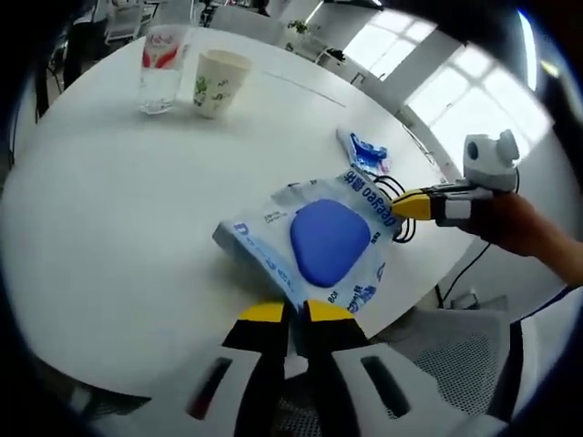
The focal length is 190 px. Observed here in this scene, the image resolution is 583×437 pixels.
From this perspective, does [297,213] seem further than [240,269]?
Yes

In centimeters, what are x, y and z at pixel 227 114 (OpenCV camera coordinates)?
(-9.7, -14.4, 22.7)

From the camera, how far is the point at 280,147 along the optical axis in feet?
0.803

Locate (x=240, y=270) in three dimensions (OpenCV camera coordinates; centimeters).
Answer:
(-4.5, 4.2, 14.2)

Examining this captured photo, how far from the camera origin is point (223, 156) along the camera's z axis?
189 mm

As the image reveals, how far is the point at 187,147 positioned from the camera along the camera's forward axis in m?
0.169

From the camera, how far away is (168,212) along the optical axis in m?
0.131

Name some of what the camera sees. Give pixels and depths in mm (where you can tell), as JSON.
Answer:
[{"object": "paper cup", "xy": [219, 82], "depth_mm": 162}, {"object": "round white table", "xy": [109, 227]}, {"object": "clear water bottle", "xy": [163, 68]}]

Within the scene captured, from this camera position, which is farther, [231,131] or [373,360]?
[231,131]

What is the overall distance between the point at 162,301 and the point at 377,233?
222 mm

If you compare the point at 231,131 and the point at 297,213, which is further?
the point at 231,131

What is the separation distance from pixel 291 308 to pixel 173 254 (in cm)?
9.3

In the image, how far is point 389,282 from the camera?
0.746ft

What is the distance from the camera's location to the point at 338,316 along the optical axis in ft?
0.281

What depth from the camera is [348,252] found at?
0.172m

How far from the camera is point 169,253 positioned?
0.118 m

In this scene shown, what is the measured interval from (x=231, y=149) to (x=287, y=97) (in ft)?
0.777

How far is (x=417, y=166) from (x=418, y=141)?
105.1cm
